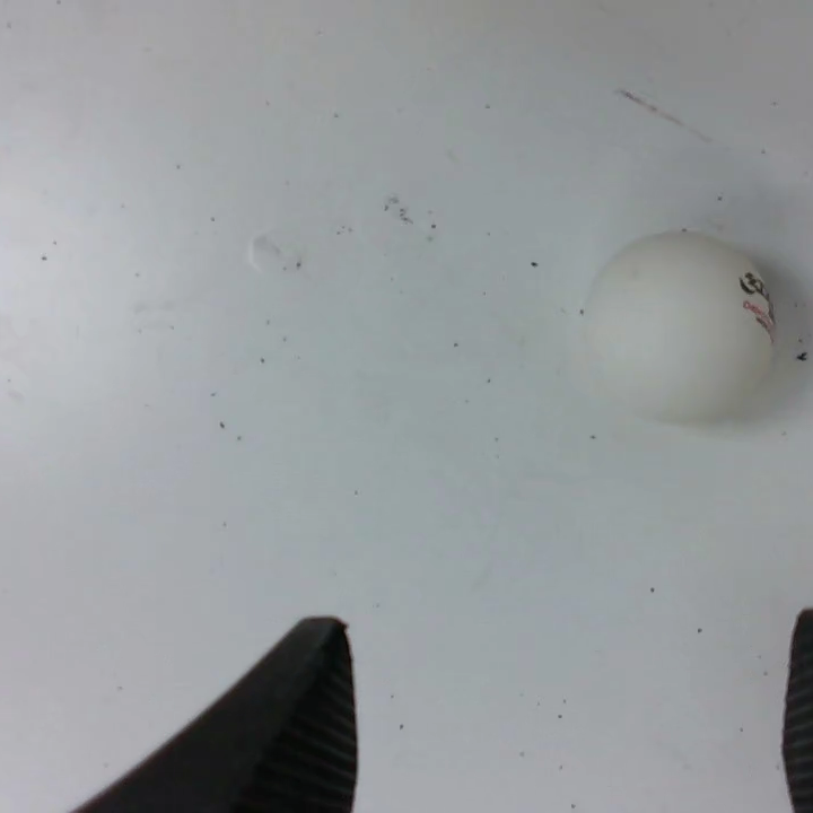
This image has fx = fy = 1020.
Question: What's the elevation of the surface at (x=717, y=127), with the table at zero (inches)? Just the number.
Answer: 0.0

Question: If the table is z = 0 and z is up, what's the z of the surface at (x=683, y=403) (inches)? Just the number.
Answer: 1.1

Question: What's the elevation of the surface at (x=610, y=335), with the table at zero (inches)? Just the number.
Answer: 1.1

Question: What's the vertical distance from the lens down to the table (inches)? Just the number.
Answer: 9.4

